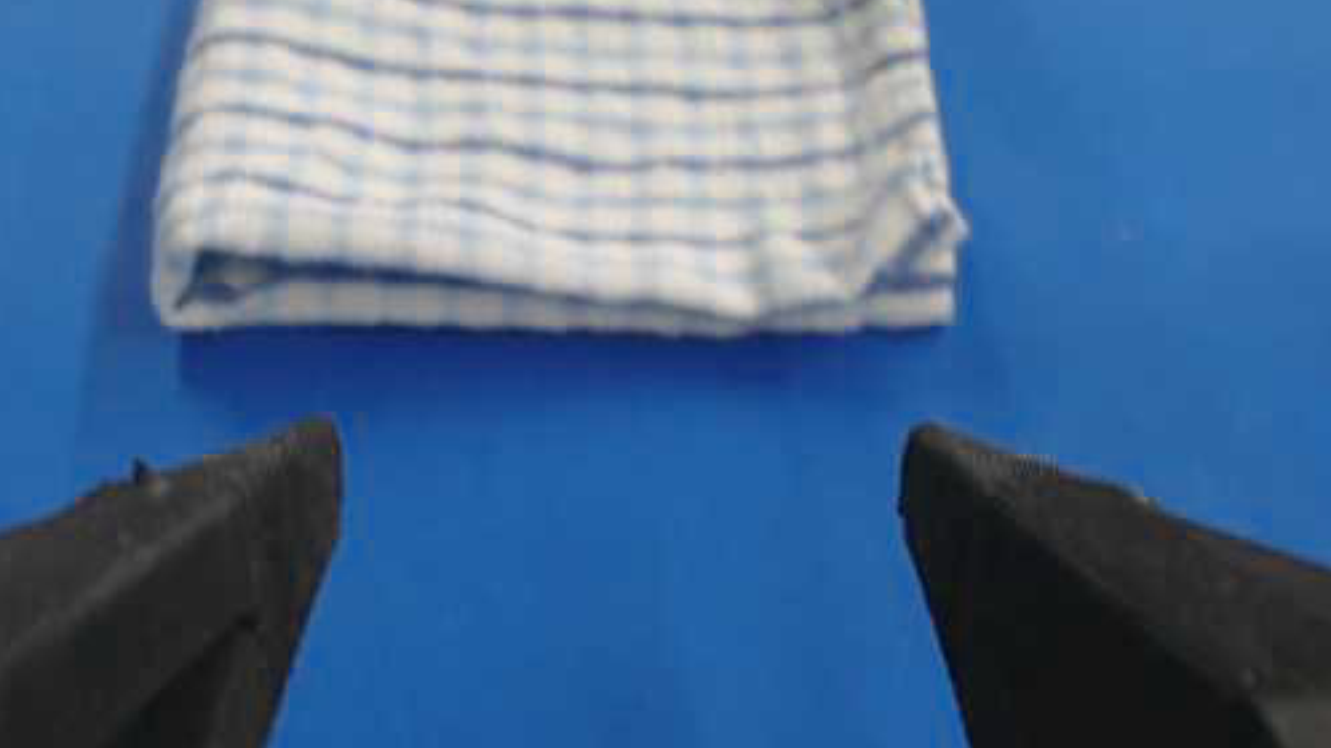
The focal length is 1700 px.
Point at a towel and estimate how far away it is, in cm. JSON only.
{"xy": [450, 118], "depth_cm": 40.0}
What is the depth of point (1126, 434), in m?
0.362
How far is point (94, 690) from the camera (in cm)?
10.9
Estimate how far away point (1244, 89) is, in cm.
43.6
